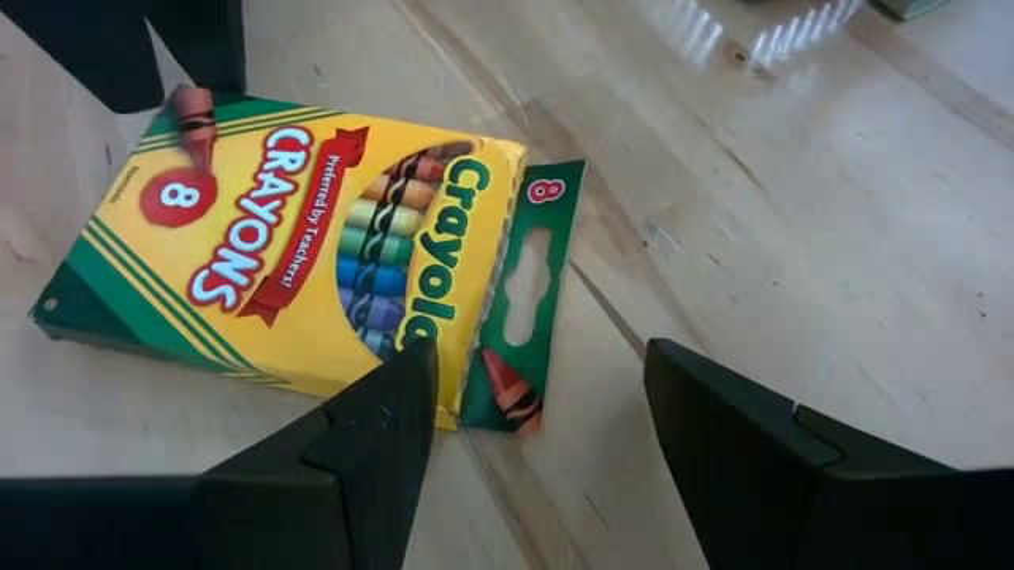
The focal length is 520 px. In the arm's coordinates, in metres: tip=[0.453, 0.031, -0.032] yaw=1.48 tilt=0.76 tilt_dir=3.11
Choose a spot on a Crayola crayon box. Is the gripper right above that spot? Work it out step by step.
Crayola crayon box: pixel (287, 247)
Spot straight below the gripper: (553, 375)
Error right in the image ≈ -0.059 m
Error up in the image ≈ 0.026 m
Image right, in the arm's axes = (cos(yaw), sin(yaw)) = (cos(1.48), sin(1.48)) = (0.091, 0.996)
Image up, in the arm's axes = (-sin(yaw), cos(yaw)) = (-0.996, 0.091)
Move = error right * image right + error up * image up = -0.059 * (0.091, 0.996) + 0.026 * (-0.996, 0.091) = (-0.031, -0.056) m
New position = tip + move = (0.453, 0.031) + (-0.031, -0.056) = (0.422, -0.025) m
Length of the move = sqrt((-0.031)^2 + (-0.056)^2) = 0.064 m
Lined up (within 0.02 m)? 0.064 >= 0.02, so no
